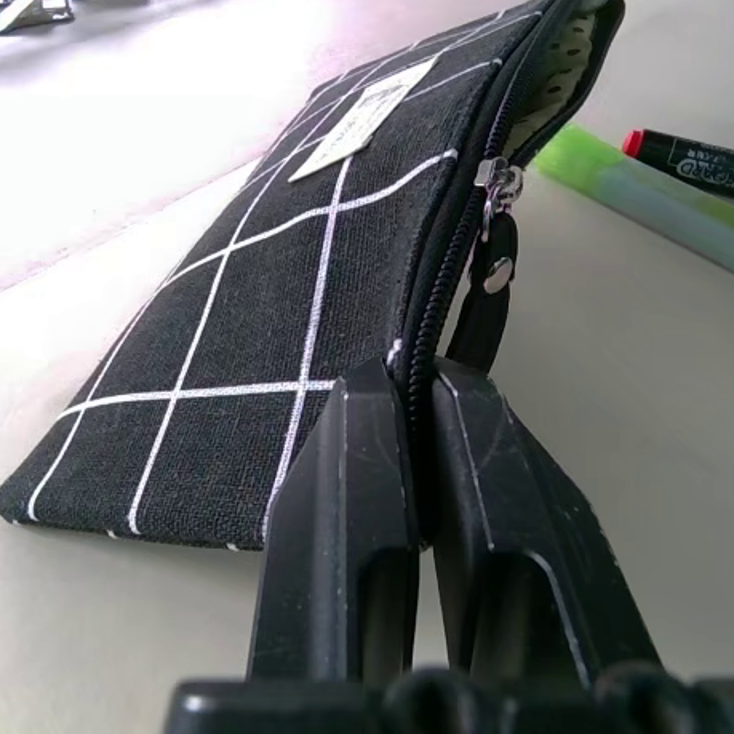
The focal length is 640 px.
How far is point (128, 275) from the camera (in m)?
0.228
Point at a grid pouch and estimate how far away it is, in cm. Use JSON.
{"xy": [328, 269], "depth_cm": 13.9}
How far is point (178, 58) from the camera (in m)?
0.360
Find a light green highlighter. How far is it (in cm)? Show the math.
Position in the image: (723, 231)
Edges: (654, 229), (678, 181)
Size in pixels = √((678 - 654)² + (229 - 181)²) = 54 px
Actual size ≈ 2.3 cm
Depth = focal length × actual size / size in pixels = 640 × 2.3 / 54 = 27.3 cm
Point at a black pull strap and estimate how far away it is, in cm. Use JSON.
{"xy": [474, 346], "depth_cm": 12.3}
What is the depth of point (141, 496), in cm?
14.0
